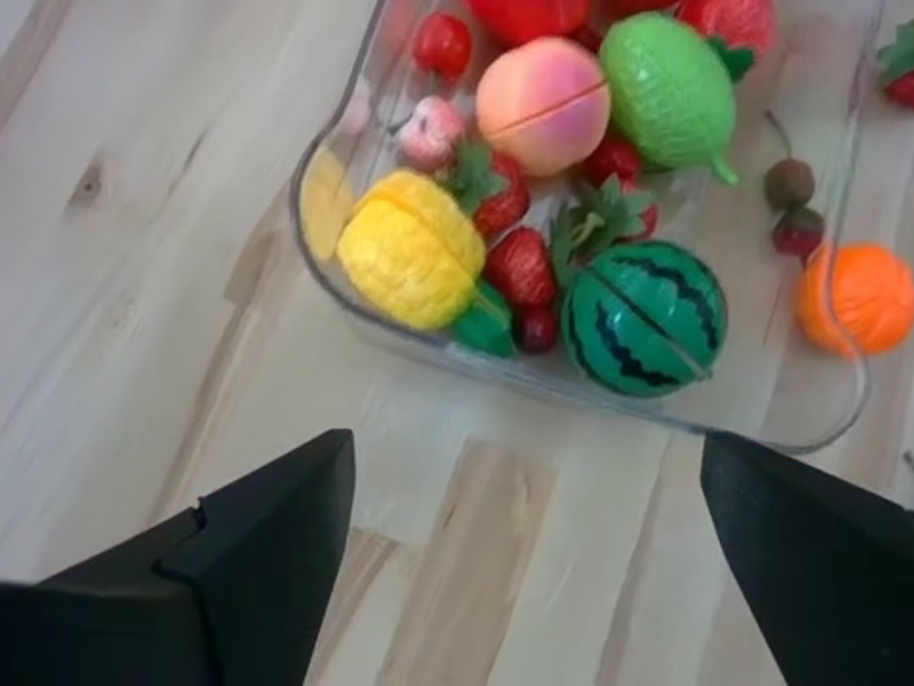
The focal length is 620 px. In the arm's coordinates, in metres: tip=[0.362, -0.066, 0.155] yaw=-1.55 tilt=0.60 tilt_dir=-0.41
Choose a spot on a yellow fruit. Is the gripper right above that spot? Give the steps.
Yellow fruit: at (410, 250)
Going straight down, the gripper lands at: (403, 463)
Gap right in the picture ≈ -0.007 m
Gap up in the picture ≈ 0.071 m
Picture right, in the arm's axes = (cos(yaw), sin(yaw)) = (cos(-1.55), sin(-1.55)) = (0.021, -1.000)
Picture up, in the arm's axes = (-sin(yaw), cos(yaw)) = (1.000, 0.021)
Move = gap right × picture right + gap up × picture up = -0.007 × (0.021, -1.000) + 0.071 × (1.000, 0.021) = (0.071, 0.008) m
Target = tip + move = (0.362, -0.066) + (0.071, 0.008) = (0.433, -0.058) m
Distance to move = √(0.071² + 0.008²) = 0.071 m
Lined up (within 0.02 m)? 0.071 ≥ 0.02, so no
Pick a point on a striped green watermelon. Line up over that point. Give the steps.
Striped green watermelon: at (644, 321)
Going straight down, the gripper lands at: (403, 463)
Gap right in the picture ≈ 0.077 m
Gap up in the picture ≈ 0.049 m
Picture right, in the arm's axes = (cos(yaw), sin(yaw)) = (cos(-1.55), sin(-1.55)) = (0.021, -1.000)
Picture up, in the arm's axes = (-sin(yaw), cos(yaw)) = (1.000, 0.021)
Move = gap right × picture right + gap up × picture up = 0.077 × (0.021, -1.000) + 0.049 × (1.000, 0.021) = (0.051, -0.076) m
Target = tip + move = (0.362, -0.066) + (0.051, -0.076) = (0.413, -0.142) m
Distance to move = √(0.051² + (-0.076)²) = 0.092 m
Lined up before the move (within 0.02 m)? 0.092 ≥ 0.02, so no
